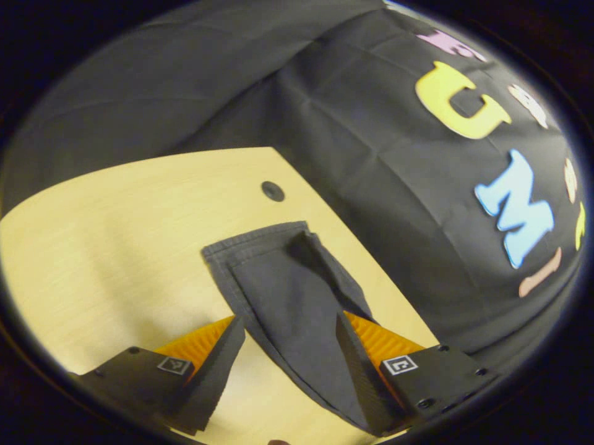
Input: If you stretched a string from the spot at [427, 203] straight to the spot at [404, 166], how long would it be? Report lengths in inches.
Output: In the real scene, the spot at [427, 203] and the spot at [404, 166] are separated by 6.3 in, point to point.
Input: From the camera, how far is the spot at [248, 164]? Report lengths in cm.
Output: In this image, the depth of the spot at [248, 164] is roughly 46.9 cm.
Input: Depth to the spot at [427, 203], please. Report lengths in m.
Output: The distance from the camera to the spot at [427, 203] is 0.549 m.
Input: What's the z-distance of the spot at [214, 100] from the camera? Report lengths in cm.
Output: The estimated depth of the spot at [214, 100] from the camera is 75.2 cm.
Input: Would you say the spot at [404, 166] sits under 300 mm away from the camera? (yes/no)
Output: no
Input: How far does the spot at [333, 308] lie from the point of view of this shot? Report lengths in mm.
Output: The z-distance from the camera to the spot at [333, 308] is 292 mm.
